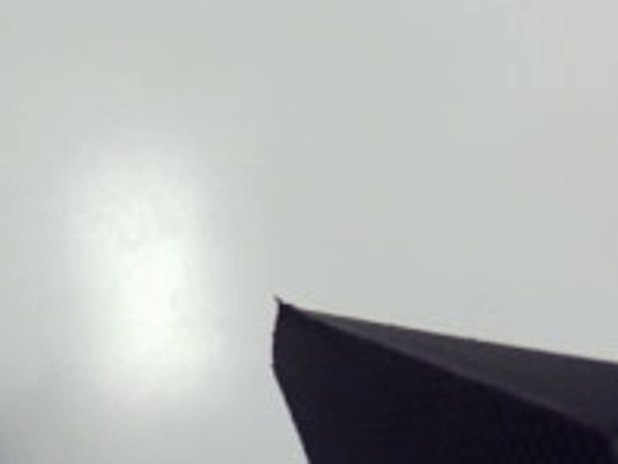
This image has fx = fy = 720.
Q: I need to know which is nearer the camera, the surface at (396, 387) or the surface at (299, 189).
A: surface at (396, 387)
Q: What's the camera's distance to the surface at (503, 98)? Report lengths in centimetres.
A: 31.6
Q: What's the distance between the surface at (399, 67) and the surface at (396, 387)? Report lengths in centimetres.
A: 22.1
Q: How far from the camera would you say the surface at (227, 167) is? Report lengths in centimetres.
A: 23.5
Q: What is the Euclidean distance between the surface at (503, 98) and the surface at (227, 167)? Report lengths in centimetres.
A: 14.7
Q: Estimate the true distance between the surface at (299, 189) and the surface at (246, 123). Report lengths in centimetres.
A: 2.9
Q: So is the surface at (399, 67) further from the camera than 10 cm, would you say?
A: yes
